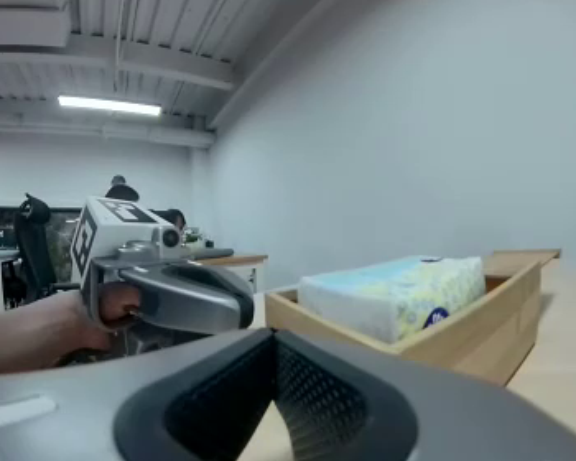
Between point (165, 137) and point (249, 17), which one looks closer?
point (249, 17)

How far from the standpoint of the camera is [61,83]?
2.19 metres

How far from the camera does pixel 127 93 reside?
286.5 cm

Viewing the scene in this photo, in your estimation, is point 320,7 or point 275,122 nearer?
point 320,7

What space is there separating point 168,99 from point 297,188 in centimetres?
282.5

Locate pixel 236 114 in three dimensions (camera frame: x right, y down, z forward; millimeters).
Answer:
(-657, -1484, 2910)

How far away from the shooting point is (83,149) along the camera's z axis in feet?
9.93

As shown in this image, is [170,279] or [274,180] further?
[274,180]

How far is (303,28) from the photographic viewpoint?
174.9 centimetres

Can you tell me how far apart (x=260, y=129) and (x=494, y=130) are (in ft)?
6.76

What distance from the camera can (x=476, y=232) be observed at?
96.7cm

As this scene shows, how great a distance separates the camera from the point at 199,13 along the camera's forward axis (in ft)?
5.88

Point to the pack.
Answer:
(394, 290)

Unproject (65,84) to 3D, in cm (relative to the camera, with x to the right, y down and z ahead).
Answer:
(-299.3, -191.2, 224.4)

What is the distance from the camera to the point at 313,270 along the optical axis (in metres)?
1.87

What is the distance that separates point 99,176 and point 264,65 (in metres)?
3.04

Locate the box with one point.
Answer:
(479, 326)

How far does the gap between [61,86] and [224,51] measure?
2.35 m

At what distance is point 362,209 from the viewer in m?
1.48
